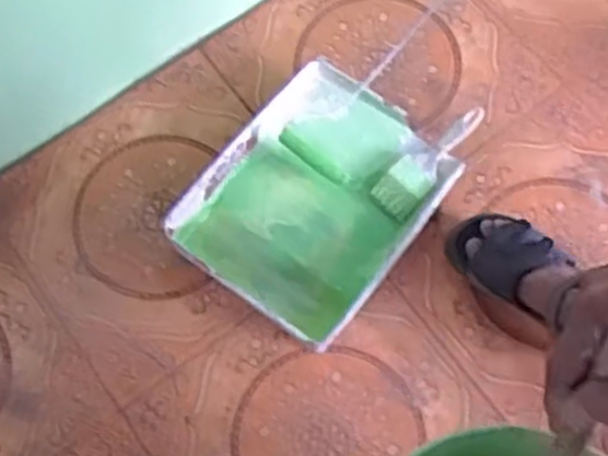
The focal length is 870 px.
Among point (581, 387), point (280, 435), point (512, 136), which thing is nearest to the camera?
point (581, 387)

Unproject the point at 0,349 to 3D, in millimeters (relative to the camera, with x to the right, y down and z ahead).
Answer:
(-429, 171, 1232)

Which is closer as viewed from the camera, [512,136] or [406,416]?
[406,416]

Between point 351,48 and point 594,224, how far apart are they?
1.516 feet

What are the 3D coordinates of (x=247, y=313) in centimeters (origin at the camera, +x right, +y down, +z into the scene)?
(-7.9, 11.9, 122.0)

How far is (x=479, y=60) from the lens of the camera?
1.354 meters

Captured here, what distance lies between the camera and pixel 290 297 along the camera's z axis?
1.247 m

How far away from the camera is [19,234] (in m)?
1.296

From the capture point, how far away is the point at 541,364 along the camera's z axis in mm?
1171

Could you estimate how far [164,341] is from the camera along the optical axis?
121.6cm

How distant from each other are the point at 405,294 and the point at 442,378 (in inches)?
4.91

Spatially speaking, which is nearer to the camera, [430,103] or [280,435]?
[280,435]

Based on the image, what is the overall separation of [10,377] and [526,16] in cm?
95.2

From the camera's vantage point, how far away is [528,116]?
132.0 cm

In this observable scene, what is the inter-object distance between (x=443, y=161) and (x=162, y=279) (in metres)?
0.435

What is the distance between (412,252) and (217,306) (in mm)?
286

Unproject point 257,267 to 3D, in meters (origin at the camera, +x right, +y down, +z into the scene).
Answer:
(-0.067, 0.057, 1.257)

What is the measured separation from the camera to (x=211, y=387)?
119.5 centimetres

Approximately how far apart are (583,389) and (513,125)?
3.002ft

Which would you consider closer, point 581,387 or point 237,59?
point 581,387

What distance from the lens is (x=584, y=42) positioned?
1.367m

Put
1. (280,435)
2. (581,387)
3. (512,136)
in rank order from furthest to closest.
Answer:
(512,136)
(280,435)
(581,387)

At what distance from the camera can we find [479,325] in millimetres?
1203
